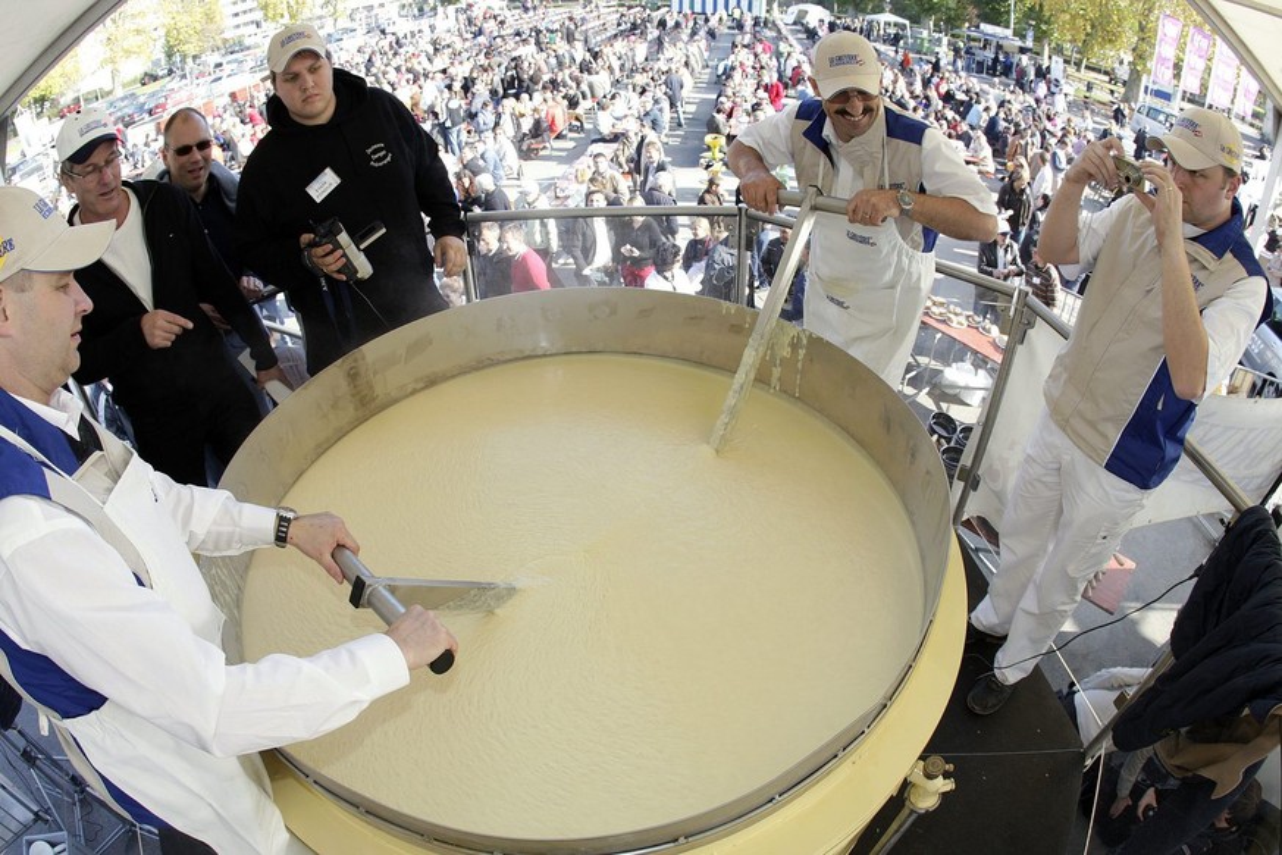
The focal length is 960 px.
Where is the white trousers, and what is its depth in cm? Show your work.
Position in the image: (1050, 545)
Opposite edges: (1003, 680), (1083, 454)
Size in the image = √((1083 − 1003)² + (680 − 454)²) = 240 px
Actual size ≈ 70.7 cm
Distance = focal length × actual size / size in the image = 960 × 70.7 / 240 = 282.8 cm
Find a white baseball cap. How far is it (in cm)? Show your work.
Position in the image: (1201, 141)
Opposite edges: (1150, 137), (1241, 146)
Size in the image = √((1241 − 1150)² + (146 − 137)²) = 91 px
Actual size ≈ 22.7 cm
Distance = focal length × actual size / size in the image = 960 × 22.7 / 91 = 239.5 cm
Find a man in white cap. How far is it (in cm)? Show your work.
Position in the image: (1121, 376)
Opposite edges: (993, 711), (1213, 112)
Size in the image = √((1213 − 993)² + (711 − 112)²) = 638 px
Actual size ≈ 171.6 cm
Distance = focal length × actual size / size in the image = 960 × 171.6 / 638 = 258.2 cm
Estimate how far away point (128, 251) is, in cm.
308.2
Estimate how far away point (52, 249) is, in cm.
175.7
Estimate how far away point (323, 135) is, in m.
3.266
